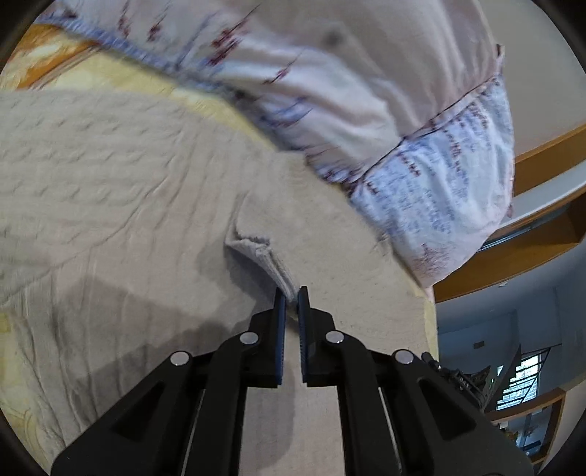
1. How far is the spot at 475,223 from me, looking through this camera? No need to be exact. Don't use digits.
Thirty-one centimetres
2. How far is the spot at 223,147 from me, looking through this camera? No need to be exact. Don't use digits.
Fifteen centimetres
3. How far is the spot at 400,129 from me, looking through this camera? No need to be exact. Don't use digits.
Twenty-four centimetres
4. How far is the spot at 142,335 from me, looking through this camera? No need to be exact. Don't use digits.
Eight centimetres
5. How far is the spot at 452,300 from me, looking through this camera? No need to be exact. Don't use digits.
One hundred forty centimetres
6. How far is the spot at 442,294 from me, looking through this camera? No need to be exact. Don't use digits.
One hundred forty-four centimetres
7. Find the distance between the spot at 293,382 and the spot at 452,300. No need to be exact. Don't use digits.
One hundred eighty-four centimetres
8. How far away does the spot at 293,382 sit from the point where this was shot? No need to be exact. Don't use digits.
Thirteen centimetres
